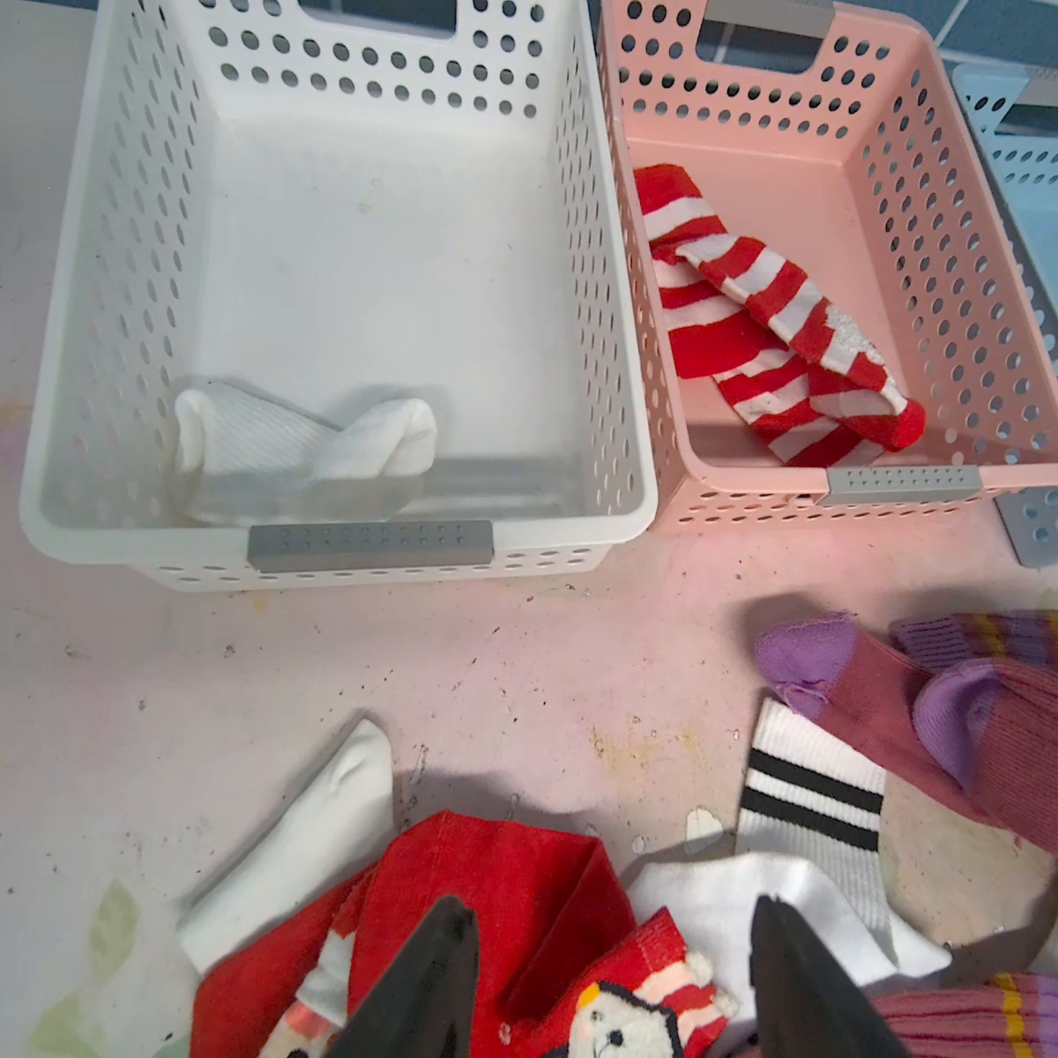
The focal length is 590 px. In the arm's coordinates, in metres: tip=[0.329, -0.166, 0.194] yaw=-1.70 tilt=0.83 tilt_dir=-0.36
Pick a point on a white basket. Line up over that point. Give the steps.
White basket: at (339, 551)
Going straight down, the gripper lands at: (521, 834)
Error right in the image ≈ -0.072 m
Error up in the image ≈ 0.088 m
Image right, in the arm's axes = (cos(yaw), sin(yaw)) = (cos(-1.70), sin(-1.70)) = (-0.129, -0.992)
Image up, in the arm's axes = (-sin(yaw), cos(yaw)) = (0.992, -0.129)
Move = error right * image right + error up * image up = -0.072 * (-0.129, -0.992) + 0.088 * (0.992, -0.129) = (0.097, 0.060) m
Goal = tip + move = (0.329, -0.166) + (0.097, 0.060) = (0.426, -0.106) m
Distance to move = sqrt(0.097^2 + 0.060^2) = 0.114 m
Lined up before moving (within 0.02 m)? 0.114 >= 0.02, so no
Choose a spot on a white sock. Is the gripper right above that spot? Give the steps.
White sock: at (302, 447)
Going straight down, the gripper lands at: (521, 834)
Error right in the image ≈ -0.108 m
Error up in the image ≈ 0.158 m
Image right, in the arm's axes = (cos(yaw), sin(yaw)) = (cos(-1.70), sin(-1.70)) = (-0.129, -0.992)
Image up, in the arm's axes = (-sin(yaw), cos(yaw)) = (0.992, -0.129)
Move = error right * image right + error up * image up = -0.108 * (-0.129, -0.992) + 0.158 * (0.992, -0.129) = (0.171, 0.087) m
Goal = tip + move = (0.329, -0.166) + (0.171, 0.087) = (0.500, -0.079) m
Distance to move = sqrt(0.171^2 + 0.087^2) = 0.192 m
Lined up (within 0.02 m)? 0.192 >= 0.02, so no
